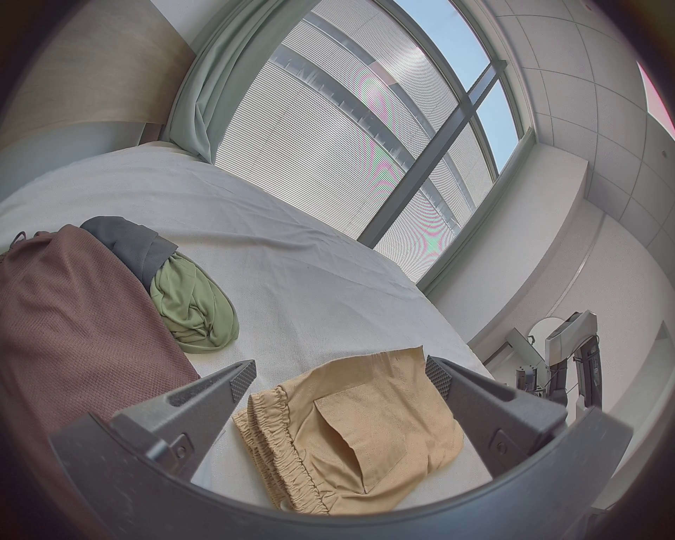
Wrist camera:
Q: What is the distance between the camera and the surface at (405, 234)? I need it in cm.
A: around 159.6 cm
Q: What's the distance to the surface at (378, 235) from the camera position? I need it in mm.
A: around 1491 mm
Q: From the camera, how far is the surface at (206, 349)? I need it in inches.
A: around 6.8 in
